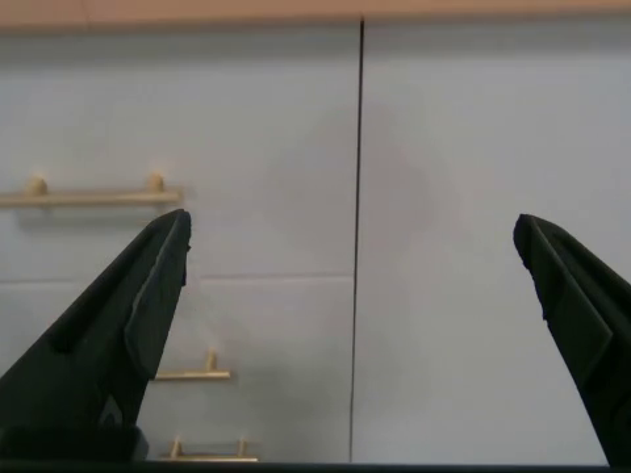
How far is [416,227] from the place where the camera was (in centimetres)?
36.7

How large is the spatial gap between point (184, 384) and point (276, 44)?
41.2cm

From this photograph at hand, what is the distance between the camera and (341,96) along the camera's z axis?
0.284 m

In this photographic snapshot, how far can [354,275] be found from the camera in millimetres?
404

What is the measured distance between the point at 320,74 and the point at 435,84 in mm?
76

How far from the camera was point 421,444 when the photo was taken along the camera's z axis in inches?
26.57

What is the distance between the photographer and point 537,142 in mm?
311

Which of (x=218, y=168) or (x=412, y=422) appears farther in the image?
(x=412, y=422)

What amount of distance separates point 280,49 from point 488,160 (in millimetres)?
173

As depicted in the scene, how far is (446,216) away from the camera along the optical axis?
0.359m

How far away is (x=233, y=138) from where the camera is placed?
0.305 m

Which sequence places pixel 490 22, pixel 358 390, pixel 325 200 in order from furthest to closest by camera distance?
pixel 358 390, pixel 325 200, pixel 490 22

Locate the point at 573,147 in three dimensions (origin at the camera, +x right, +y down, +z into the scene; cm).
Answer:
(19.2, -6.6, 31.5)

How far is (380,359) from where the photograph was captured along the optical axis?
50.0 centimetres

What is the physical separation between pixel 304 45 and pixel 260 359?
34.6 cm

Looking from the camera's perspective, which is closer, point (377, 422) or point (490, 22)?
point (490, 22)

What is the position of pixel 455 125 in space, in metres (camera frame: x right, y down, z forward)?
(0.098, -0.078, 0.301)

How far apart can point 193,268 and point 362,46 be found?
0.782 ft

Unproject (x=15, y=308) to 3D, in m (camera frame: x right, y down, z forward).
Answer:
(-0.291, 0.069, 0.420)

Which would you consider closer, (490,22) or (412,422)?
(490,22)

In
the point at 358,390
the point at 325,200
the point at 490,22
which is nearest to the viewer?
the point at 490,22

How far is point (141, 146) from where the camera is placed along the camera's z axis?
30.7cm

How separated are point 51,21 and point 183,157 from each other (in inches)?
4.30
